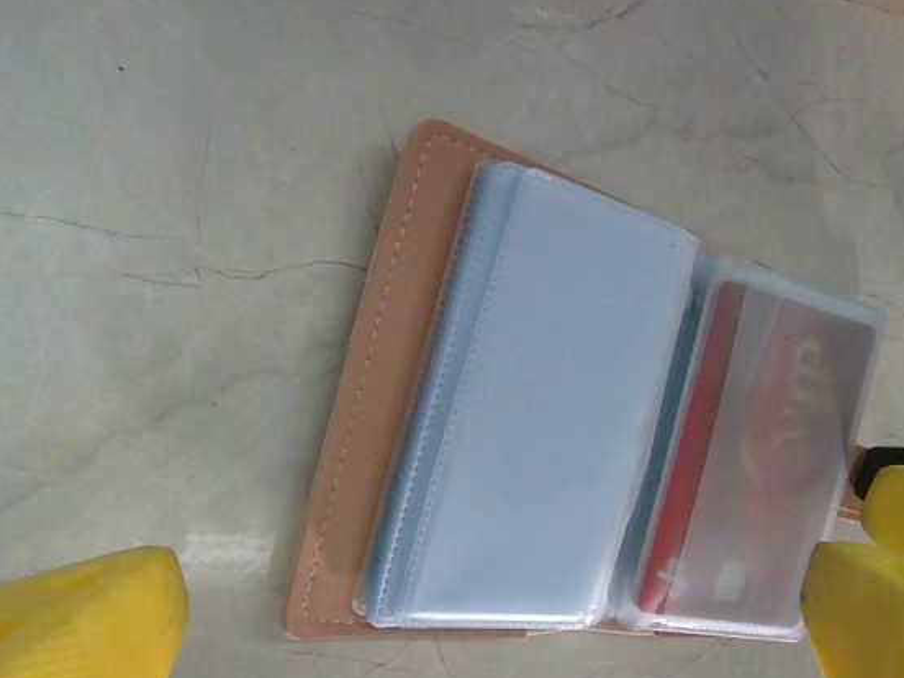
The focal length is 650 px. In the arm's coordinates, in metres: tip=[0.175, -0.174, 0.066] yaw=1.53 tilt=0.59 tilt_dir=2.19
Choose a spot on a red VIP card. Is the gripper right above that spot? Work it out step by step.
Red VIP card: at (775, 400)
Where the gripper would land: (394, 493)
Error right in the picture ≈ 0.100 m
Error up in the picture ≈ 0.010 m
Picture right, in the arm's axes = (cos(yaw), sin(yaw)) = (cos(1.53), sin(1.53)) = (0.041, 0.999)
Picture up, in the arm's axes = (-sin(yaw), cos(yaw)) = (-0.999, 0.041)
Move = error right * picture right + error up * picture up = 0.100 * (0.041, 0.999) + 0.010 * (-0.999, 0.041) = (-0.006, 0.100) m
Target = tip + move = (0.175, -0.174) + (-0.006, 0.100) = (0.169, -0.074) m
Length of the move = sqrt((-0.006)^2 + 0.100^2) = 0.100 m
Lined up (within 0.02 m)? 0.100 >= 0.02, so no
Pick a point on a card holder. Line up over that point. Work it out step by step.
Card holder: at (526, 449)
Where the gripper would land: (394, 493)
Error right in the picture ≈ 0.028 m
Error up in the picture ≈ 0.006 m
Picture right, in the arm's axes = (cos(yaw), sin(yaw)) = (cos(1.53), sin(1.53)) = (0.041, 0.999)
Picture up, in the arm's axes = (-sin(yaw), cos(yaw)) = (-0.999, 0.041)
Move = error right * picture right + error up * picture up = 0.028 * (0.041, 0.999) + 0.006 * (-0.999, 0.041) = (-0.005, 0.028) m
Target = tip + move = (0.175, -0.174) + (-0.005, 0.028) = (0.170, -0.146) m
Length of the move = sqrt((-0.005)^2 + 0.028^2) = 0.028 m
Lined up before the move (within 0.02 m)? 0.028 >= 0.02, so no
